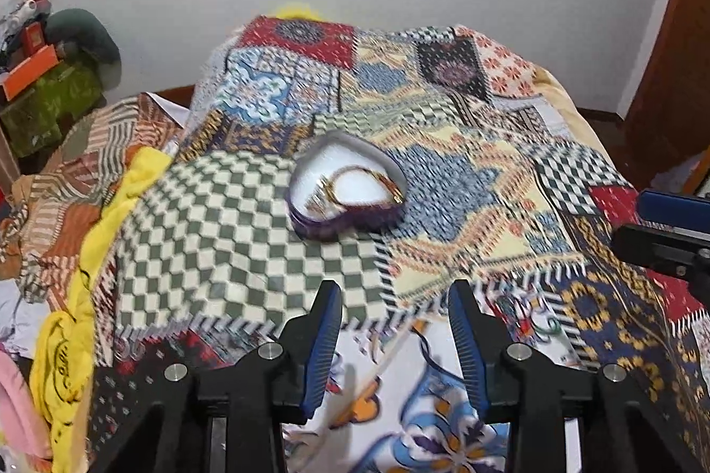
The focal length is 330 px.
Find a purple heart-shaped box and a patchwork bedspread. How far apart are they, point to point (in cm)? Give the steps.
Purple heart-shaped box: pixel (341, 228), depth ≈ 26.4 cm
Patchwork bedspread: pixel (502, 162), depth ≈ 32.3 cm
Difference in the image plane ≈ 16.7 cm
Depth difference = 32.3 - 26.4 = 5.9 cm
Straight-line distance = sqrt(difference in the image plane^2 + depth difference^2) = sqrt(16.7^2 + 5.9^2) = 17.7 cm
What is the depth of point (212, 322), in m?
0.182
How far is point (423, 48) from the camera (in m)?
0.693
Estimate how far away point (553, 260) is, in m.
0.235
